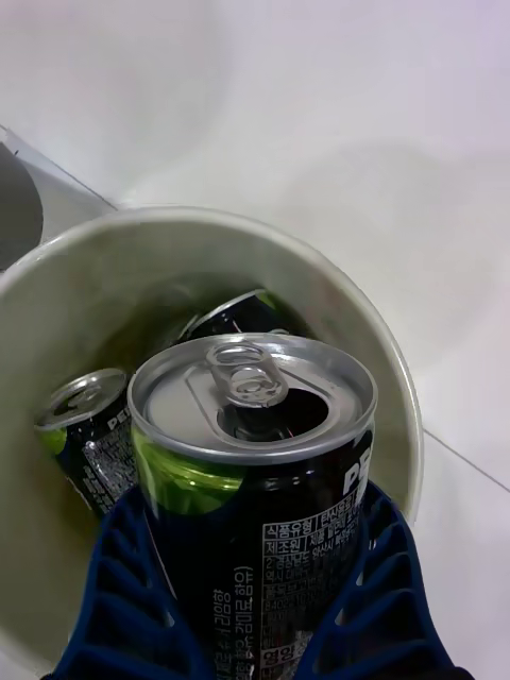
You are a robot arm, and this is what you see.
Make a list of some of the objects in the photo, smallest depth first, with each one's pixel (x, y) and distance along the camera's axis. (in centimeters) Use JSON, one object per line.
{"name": "gray round object", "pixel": [81, 400], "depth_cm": 22.4}
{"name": "white trash bin", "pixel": [88, 296], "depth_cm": 22.5}

